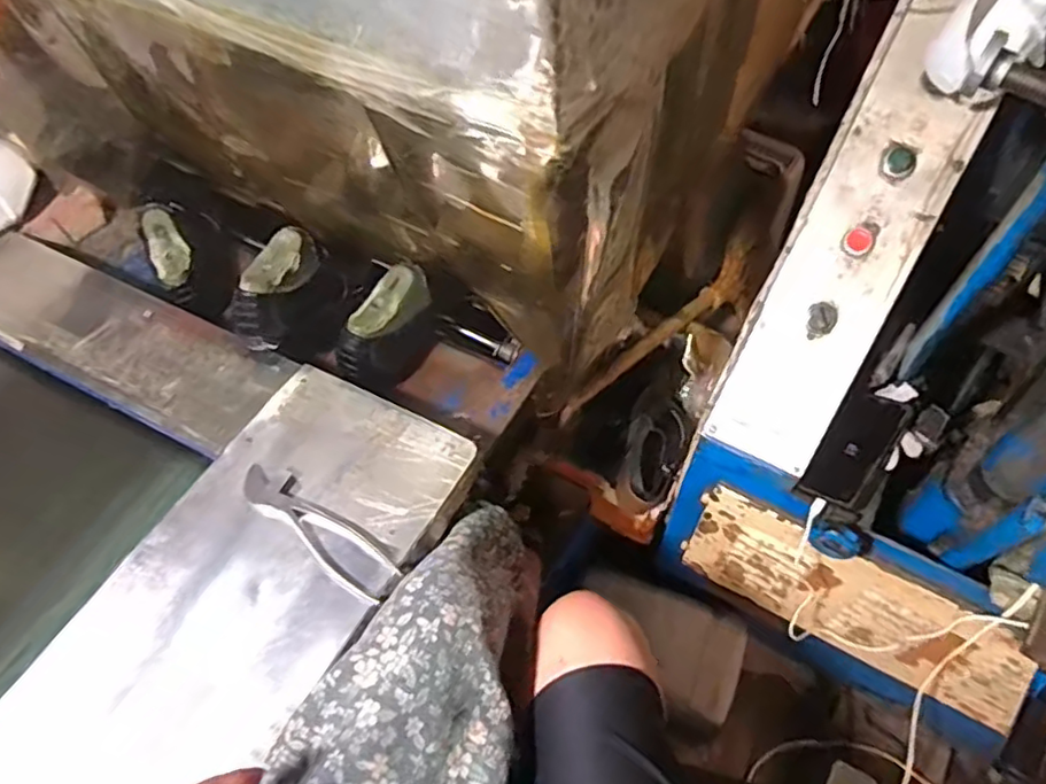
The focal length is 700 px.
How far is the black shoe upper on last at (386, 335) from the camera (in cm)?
81.1
